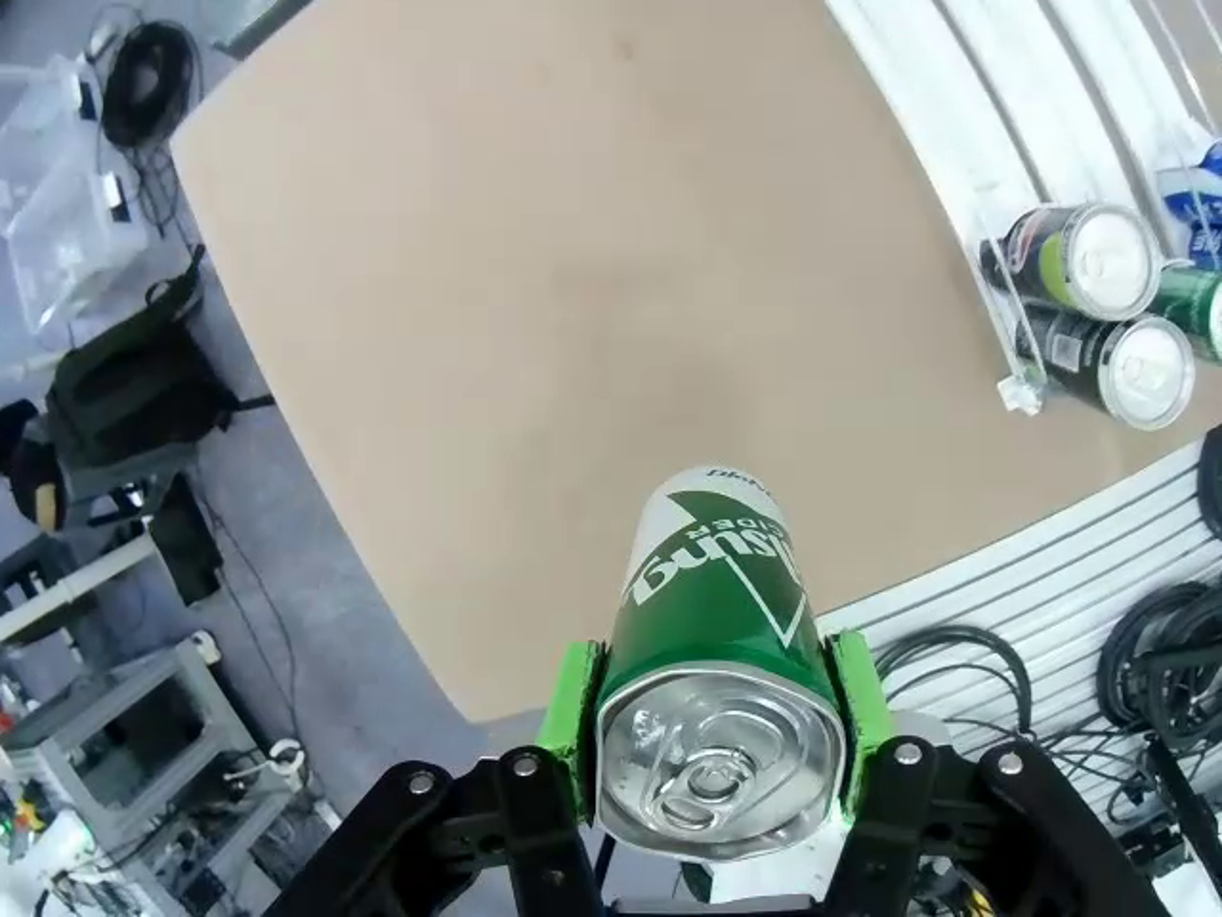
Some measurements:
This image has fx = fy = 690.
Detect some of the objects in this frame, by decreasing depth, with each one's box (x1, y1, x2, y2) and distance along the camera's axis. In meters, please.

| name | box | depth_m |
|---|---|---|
| black cable coil | [101, 21, 195, 149] | 1.393 |
| black backpack | [48, 246, 239, 468] | 1.316 |
| black cable coil | [876, 625, 1033, 736] | 0.612 |
| black cable coil | [1096, 583, 1222, 751] | 0.545 |
| black soda can | [1027, 306, 1195, 430] | 0.255 |

